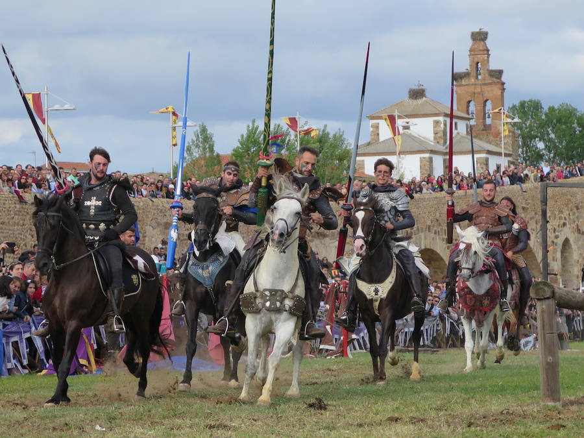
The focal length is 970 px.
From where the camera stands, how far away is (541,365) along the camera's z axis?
29.4ft

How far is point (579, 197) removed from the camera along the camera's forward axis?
4838 centimetres

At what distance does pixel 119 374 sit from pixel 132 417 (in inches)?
217

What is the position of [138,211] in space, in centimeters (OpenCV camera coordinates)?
(-511, -24, 3234)

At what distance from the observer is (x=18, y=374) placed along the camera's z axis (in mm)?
14859

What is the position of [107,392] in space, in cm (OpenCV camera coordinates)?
(-219, 205, 1149)

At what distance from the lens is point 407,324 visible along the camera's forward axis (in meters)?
24.5

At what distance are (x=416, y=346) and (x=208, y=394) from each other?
3779mm

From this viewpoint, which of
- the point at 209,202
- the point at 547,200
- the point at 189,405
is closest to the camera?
the point at 189,405

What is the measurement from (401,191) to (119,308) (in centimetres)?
453

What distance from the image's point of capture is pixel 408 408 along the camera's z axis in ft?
30.7

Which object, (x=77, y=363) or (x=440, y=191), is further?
(x=440, y=191)

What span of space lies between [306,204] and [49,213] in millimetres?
2809

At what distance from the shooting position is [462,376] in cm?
1346

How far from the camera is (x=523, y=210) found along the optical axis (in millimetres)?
47469

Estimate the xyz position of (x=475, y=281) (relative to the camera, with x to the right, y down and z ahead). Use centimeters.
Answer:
(299, 102, 1578)

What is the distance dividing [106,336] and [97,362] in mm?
589

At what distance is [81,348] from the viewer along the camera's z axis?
15.4m

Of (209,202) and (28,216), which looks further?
(28,216)

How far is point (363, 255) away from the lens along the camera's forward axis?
1194 cm

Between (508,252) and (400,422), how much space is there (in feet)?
26.8

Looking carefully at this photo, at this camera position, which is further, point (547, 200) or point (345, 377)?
point (547, 200)

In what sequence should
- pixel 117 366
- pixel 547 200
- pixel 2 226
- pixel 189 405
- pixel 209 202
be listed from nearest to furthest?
pixel 189 405, pixel 209 202, pixel 117 366, pixel 2 226, pixel 547 200
